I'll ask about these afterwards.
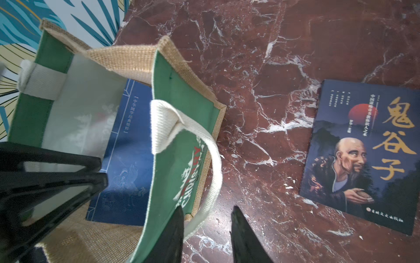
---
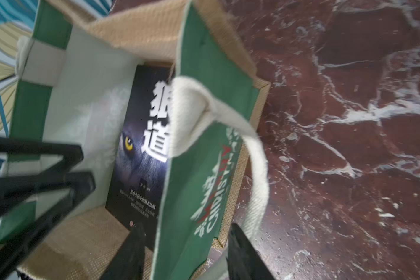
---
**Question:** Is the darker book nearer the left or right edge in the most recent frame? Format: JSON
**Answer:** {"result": "left"}

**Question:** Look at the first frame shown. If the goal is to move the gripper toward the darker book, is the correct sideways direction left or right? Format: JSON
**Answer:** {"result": "right"}

